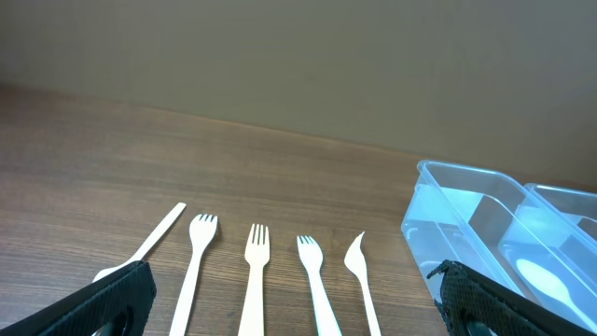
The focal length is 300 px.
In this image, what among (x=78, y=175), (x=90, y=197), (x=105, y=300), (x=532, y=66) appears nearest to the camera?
(x=105, y=300)

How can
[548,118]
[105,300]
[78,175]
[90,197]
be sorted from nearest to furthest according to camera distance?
[105,300] → [90,197] → [78,175] → [548,118]

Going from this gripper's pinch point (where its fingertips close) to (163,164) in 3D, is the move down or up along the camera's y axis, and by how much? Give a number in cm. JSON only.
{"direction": "up", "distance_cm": 4.0}

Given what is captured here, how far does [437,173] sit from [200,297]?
30.0cm

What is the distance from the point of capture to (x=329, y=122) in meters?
0.62

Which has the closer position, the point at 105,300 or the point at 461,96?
the point at 105,300

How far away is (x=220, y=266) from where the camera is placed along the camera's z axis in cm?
30.2

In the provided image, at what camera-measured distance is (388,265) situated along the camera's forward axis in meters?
0.35

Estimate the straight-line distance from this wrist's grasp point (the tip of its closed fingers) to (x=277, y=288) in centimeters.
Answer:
21.5

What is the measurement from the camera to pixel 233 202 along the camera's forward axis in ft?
1.29

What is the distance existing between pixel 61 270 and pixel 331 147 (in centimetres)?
45.4

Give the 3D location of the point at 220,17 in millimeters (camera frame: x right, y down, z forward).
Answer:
(-134, -259, 514)

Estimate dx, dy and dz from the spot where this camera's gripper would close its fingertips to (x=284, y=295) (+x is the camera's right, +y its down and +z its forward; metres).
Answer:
(-0.012, 0.087, 0.193)

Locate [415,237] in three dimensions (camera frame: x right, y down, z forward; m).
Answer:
(0.143, 0.084, 0.370)

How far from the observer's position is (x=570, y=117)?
60.4 centimetres

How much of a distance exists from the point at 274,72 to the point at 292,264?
37.2cm

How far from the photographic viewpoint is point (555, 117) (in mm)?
604

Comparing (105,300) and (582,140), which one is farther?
(582,140)

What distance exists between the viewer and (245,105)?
59.6 centimetres

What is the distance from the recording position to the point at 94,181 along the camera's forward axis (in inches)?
14.75

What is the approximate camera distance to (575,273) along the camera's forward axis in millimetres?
306

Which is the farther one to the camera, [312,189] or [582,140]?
[582,140]

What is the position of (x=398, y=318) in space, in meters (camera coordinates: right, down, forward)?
(0.096, 0.145, 0.291)

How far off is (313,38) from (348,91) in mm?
117

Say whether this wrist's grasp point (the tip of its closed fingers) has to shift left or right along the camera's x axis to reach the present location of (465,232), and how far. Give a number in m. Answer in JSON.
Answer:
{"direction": "right", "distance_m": 0.151}

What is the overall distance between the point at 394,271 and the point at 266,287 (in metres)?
0.15

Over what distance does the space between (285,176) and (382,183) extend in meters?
0.17
